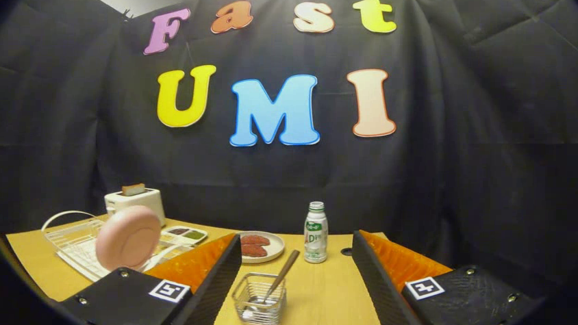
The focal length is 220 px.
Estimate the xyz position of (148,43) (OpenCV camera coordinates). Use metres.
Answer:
(-0.805, -0.741, 0.903)

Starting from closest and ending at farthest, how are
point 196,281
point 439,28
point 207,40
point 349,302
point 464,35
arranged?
point 196,281 → point 349,302 → point 464,35 → point 439,28 → point 207,40

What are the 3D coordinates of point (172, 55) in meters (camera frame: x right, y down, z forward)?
(-0.594, -0.598, 0.896)

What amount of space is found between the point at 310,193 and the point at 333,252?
0.278 meters

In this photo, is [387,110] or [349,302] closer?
[349,302]

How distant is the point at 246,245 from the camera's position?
24.28 inches

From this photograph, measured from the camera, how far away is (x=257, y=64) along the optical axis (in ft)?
2.754

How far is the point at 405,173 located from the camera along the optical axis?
29.94 inches

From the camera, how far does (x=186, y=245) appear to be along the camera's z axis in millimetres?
589

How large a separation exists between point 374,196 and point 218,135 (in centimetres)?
65.7

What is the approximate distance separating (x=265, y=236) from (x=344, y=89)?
66.9 centimetres

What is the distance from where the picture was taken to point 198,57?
34.53 inches

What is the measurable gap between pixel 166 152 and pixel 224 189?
0.333m

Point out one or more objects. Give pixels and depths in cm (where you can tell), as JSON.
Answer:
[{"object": "shallow round dish", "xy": [276, 246], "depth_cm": 63.3}, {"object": "pink plate", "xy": [127, 237]}, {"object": "small wire basket", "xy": [256, 304]}, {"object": "small white tray", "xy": [183, 232], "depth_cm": 69.0}, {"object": "upright white bottle", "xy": [316, 232], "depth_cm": 52.2}, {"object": "white toaster", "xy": [134, 201], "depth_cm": 59.5}]

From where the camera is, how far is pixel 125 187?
24.88 inches

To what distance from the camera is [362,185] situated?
2.567 ft

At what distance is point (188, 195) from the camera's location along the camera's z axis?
875 mm

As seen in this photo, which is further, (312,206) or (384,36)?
(384,36)
